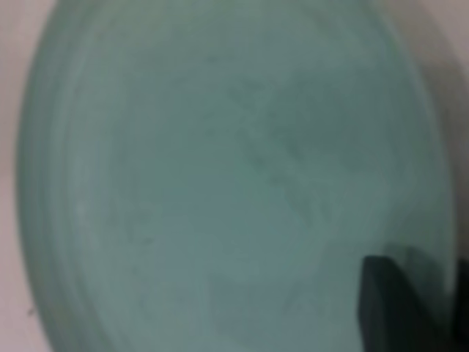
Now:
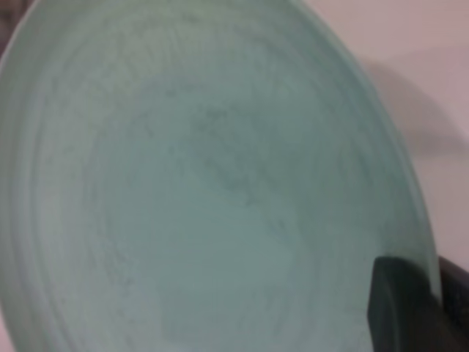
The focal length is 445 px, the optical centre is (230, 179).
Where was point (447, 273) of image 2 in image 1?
on the gripper
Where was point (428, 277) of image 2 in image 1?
on the gripper
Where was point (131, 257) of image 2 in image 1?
out of view
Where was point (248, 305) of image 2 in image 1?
out of view
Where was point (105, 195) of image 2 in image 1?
out of view
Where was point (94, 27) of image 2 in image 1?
out of view
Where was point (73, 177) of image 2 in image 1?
out of view
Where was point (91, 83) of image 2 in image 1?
out of view
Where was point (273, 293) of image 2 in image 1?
out of view
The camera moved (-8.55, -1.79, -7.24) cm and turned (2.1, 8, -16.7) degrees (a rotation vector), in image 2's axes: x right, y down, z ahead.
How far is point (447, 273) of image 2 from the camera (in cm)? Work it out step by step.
In image 1: it moves with the camera, so can't triangulate
Estimated depth ≈ 11.2 cm
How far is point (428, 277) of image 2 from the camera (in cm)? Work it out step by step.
In image 1: it moves with the camera, so can't triangulate
Estimated depth ≈ 11.8 cm
